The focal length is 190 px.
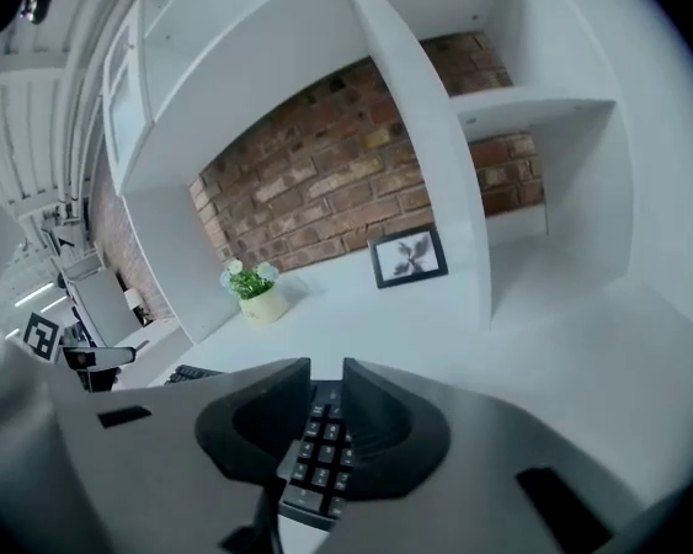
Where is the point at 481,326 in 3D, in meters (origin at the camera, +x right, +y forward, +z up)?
(0.177, 0.216, -0.066)

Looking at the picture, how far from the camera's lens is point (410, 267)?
0.402 m

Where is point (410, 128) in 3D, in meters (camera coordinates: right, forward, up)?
(0.123, 0.280, 0.269)

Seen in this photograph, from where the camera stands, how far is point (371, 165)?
1.409ft

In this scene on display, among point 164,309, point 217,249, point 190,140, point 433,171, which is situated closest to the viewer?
point 433,171

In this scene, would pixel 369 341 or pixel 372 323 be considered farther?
pixel 372 323

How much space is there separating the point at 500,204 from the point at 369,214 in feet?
1.139

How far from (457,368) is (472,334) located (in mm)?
59

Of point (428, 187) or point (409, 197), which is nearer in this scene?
point (428, 187)

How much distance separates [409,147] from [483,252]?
1.174 feet

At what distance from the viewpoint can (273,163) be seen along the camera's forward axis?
473 mm

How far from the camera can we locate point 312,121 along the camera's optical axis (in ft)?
1.319

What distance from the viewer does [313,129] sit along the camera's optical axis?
41.2cm

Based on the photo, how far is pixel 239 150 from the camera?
0.473m

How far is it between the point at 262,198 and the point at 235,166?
0.156m

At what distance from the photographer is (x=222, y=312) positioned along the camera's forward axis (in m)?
0.570

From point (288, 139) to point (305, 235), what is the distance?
28.8cm

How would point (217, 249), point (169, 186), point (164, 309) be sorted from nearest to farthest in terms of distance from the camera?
point (169, 186), point (217, 249), point (164, 309)

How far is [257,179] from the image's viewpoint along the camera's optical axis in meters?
0.506

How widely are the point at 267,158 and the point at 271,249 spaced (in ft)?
0.972

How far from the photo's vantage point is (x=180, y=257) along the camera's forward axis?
0.454m

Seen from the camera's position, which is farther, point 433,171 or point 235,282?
point 235,282

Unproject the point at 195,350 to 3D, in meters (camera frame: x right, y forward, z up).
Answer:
(-0.442, 0.435, -0.224)
